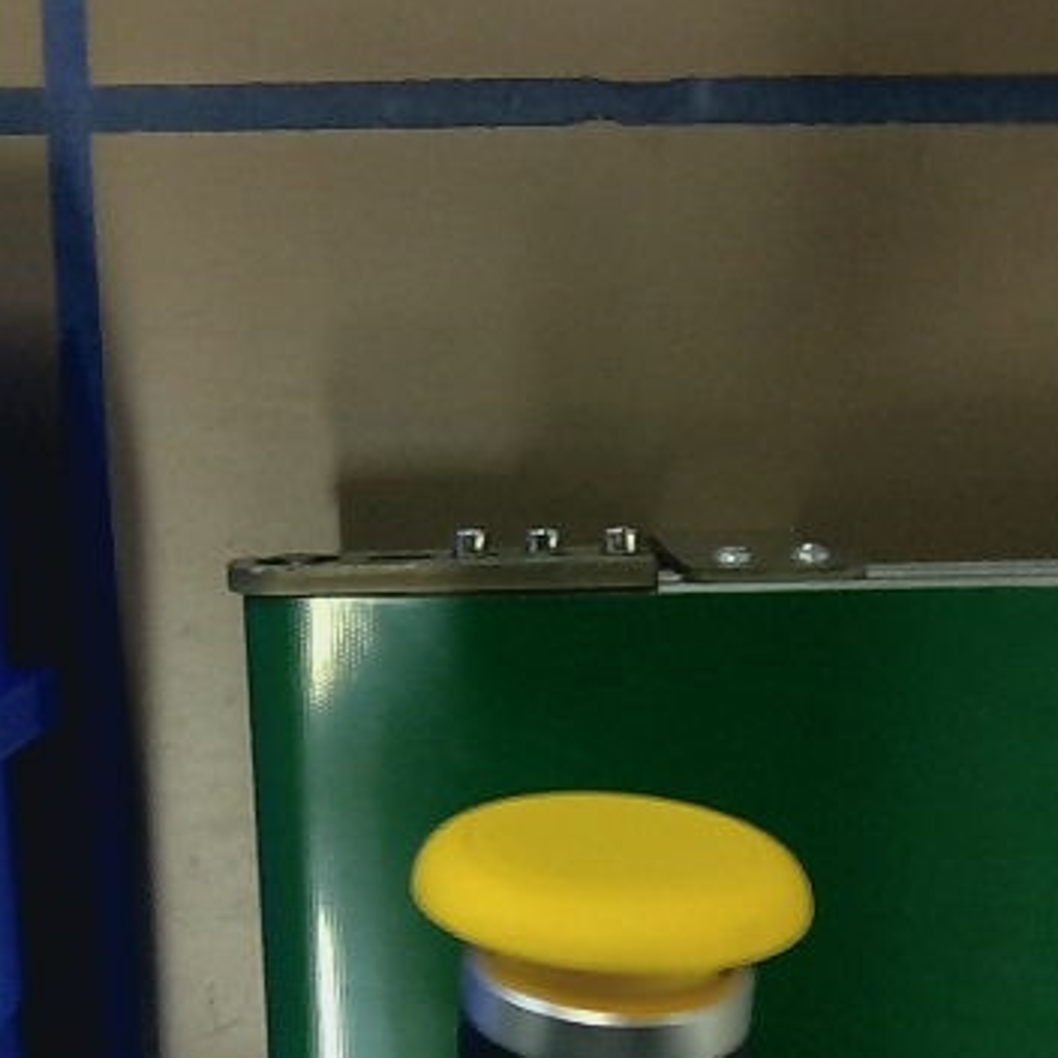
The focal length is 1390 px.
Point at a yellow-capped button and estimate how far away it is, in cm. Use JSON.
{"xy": [620, 885], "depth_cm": 13.8}
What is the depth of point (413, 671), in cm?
26.5
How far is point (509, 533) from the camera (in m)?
0.327
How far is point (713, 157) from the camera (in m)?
0.310
